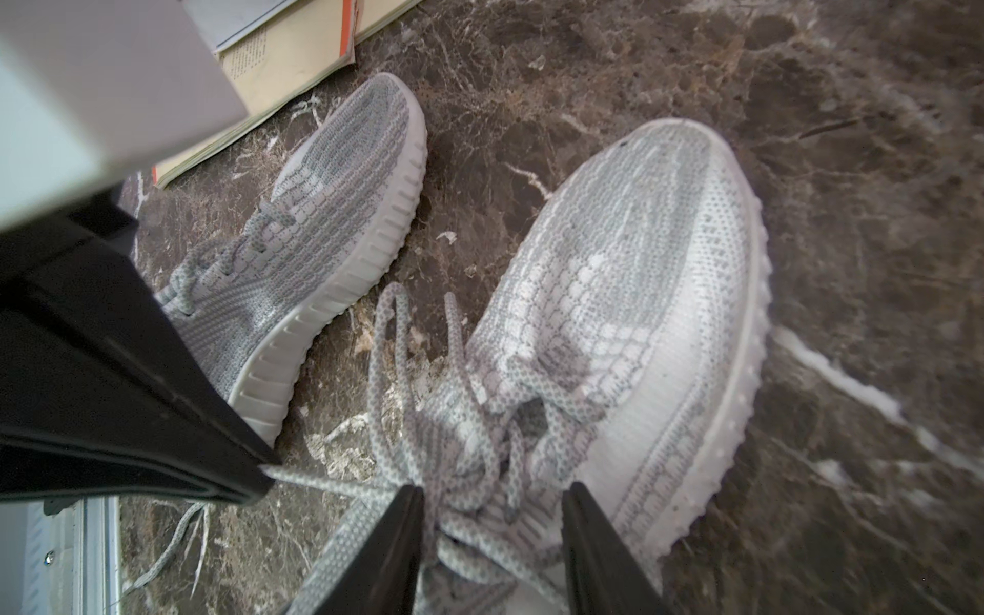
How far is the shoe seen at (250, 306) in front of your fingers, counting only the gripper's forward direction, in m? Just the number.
0.094

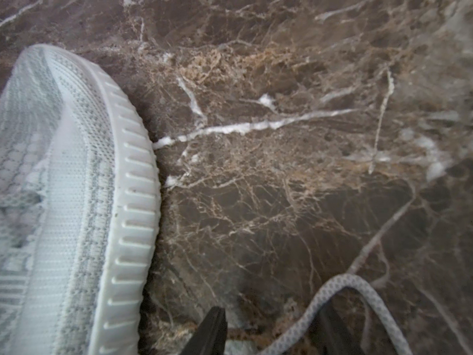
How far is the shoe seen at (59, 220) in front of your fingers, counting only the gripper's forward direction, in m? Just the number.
0.020

